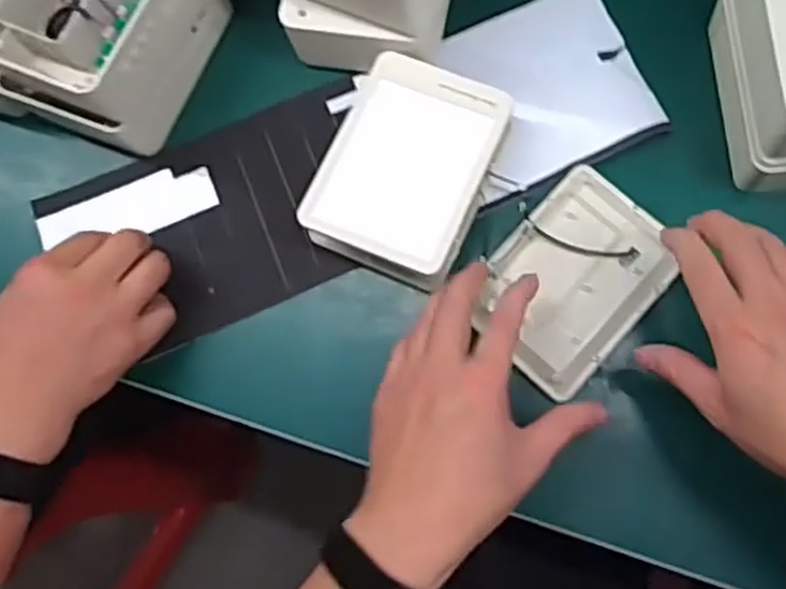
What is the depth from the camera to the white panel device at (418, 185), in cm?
51.1
